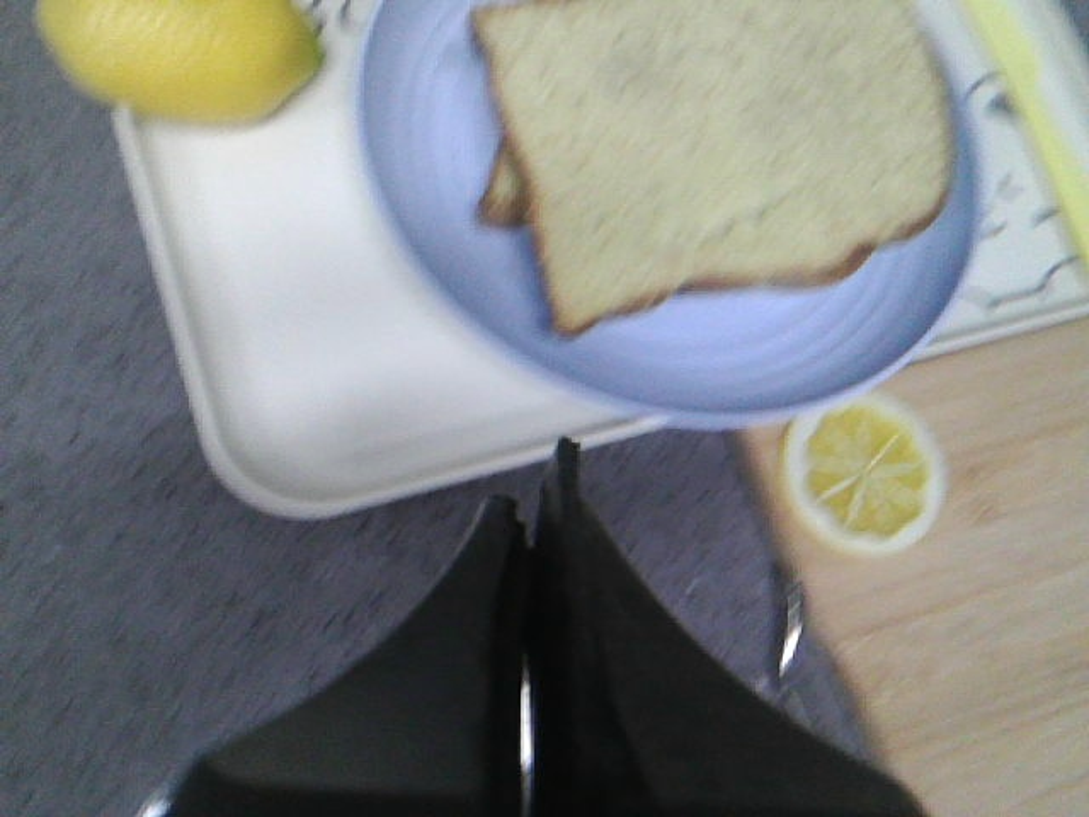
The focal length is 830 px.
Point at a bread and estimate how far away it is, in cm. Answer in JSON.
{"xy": [701, 143], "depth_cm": 26.2}
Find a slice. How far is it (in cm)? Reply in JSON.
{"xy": [863, 472], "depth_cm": 28.3}
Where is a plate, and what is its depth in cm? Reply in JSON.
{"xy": [739, 358], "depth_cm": 29.4}
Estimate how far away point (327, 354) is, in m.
0.284
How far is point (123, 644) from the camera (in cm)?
25.7
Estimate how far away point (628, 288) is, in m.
0.260
